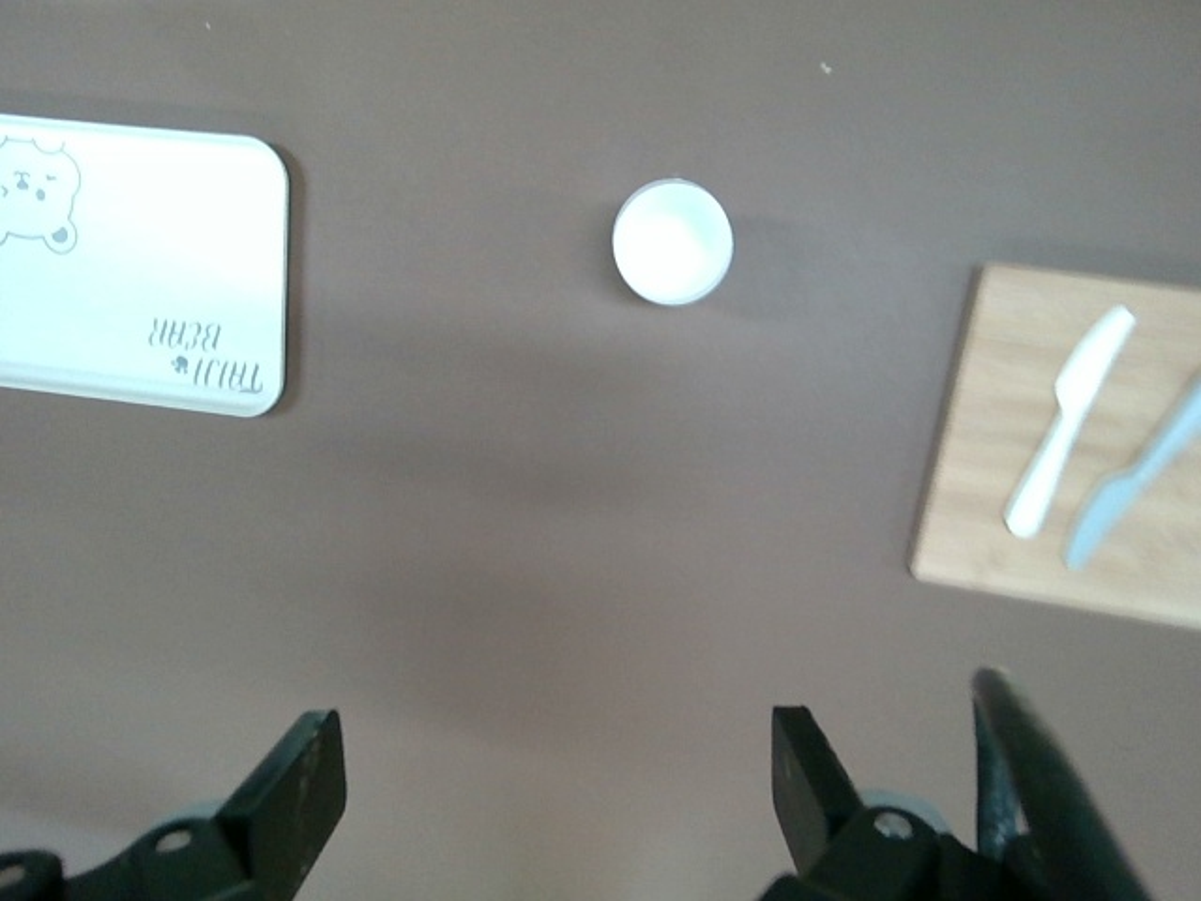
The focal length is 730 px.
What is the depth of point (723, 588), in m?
0.588
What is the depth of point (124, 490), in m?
0.638
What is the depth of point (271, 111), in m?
0.562
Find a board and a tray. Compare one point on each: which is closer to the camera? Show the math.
Board: at (1070, 451), depth ≈ 52.9 cm
Tray: at (141, 263), depth ≈ 59.5 cm
Comparison: 52.9 < 59.5
Closer: board
